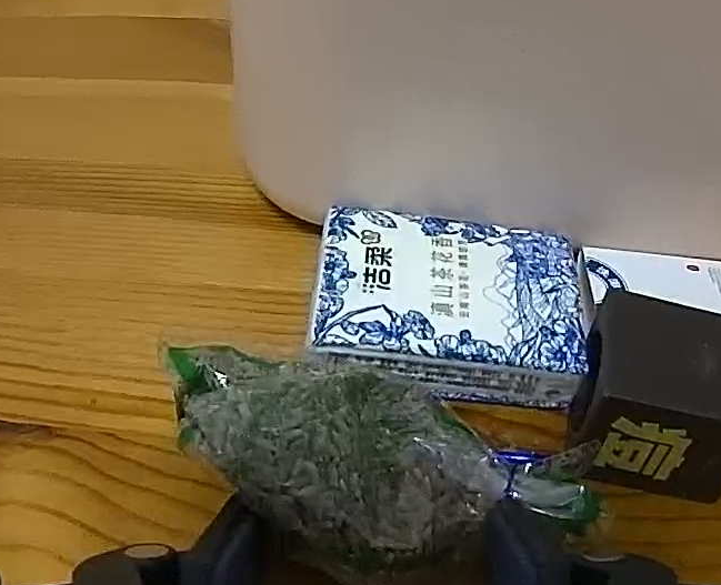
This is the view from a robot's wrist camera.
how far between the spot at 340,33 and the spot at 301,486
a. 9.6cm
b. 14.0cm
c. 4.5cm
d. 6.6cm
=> a
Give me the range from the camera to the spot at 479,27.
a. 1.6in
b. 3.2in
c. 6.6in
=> c
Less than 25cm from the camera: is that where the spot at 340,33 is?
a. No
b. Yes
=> b
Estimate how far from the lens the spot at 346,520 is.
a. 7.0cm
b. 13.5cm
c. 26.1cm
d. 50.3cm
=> b
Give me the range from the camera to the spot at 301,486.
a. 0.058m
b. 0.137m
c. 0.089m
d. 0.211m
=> b
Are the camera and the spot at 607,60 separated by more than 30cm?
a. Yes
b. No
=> b
